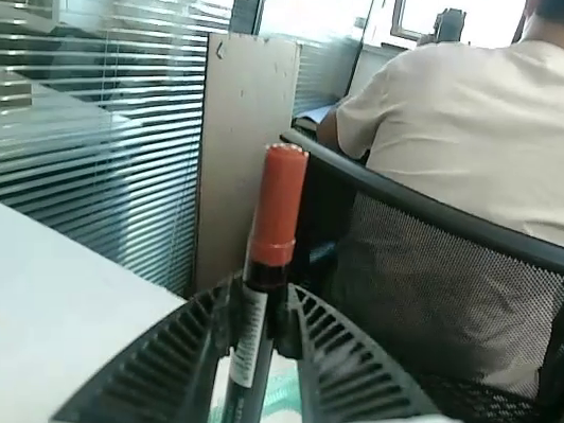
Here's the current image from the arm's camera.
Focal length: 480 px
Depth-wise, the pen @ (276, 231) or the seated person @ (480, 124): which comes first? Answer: pen
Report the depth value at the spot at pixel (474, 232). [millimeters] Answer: 529
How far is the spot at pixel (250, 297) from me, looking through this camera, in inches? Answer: 5.1
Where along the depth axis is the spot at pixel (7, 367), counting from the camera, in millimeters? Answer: 380
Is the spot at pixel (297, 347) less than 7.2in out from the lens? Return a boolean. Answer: True
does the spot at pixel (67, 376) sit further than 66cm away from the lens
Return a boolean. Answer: False
